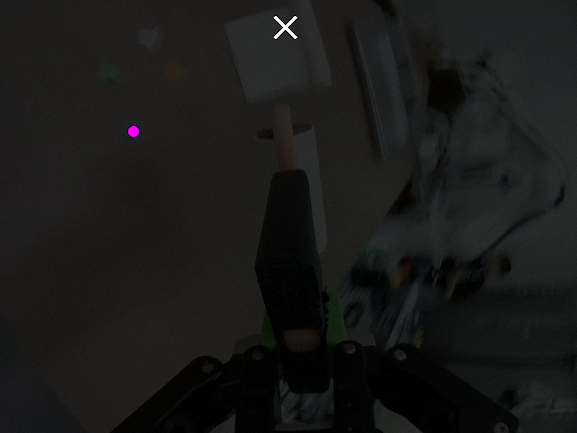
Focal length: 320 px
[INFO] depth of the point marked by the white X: 35.3 cm.
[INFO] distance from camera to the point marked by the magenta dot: 26.3 cm.
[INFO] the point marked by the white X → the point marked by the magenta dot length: 23.1 cm.
